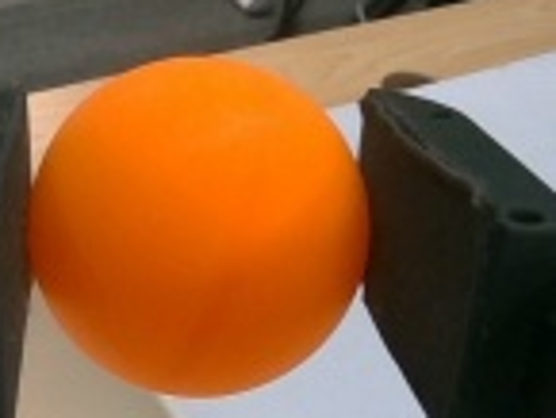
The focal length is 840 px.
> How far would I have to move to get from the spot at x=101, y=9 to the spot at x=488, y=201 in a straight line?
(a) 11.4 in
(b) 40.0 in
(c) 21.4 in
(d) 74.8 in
d
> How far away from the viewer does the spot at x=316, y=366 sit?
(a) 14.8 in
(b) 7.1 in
a
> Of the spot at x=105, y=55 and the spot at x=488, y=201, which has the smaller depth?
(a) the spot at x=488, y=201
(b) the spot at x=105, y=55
a
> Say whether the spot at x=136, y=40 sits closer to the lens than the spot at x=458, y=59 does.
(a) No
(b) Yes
a
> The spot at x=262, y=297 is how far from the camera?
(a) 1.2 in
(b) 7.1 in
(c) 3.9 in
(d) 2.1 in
c
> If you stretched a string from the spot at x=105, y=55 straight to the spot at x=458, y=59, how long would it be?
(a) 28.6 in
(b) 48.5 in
b
